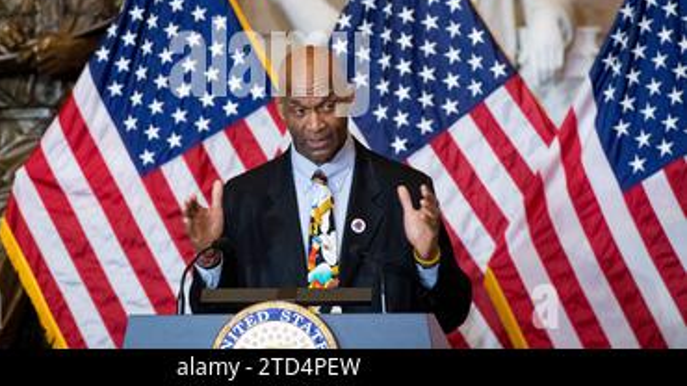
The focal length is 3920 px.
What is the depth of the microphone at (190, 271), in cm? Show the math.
Edge pixels: (222, 238), (176, 306)
Physical size across the view ≈ 23.9 cm
Size in pixels = √((222 - 176)² + (306 - 238)²) = 82 px
Depth = focal length × physical size / size in pixels = 3920 × 23.9 / 82 = 1142.5 cm
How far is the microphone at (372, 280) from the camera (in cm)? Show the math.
Edge pixels: (370, 247), (373, 312)
Physical size across the view ≈ 19.4 cm
Size in pixels = √((373 - 370)² + (312 - 247)²) = 65 px
Depth = focal length × physical size / size in pixels = 3920 × 19.4 / 65 = 1170.0 cm
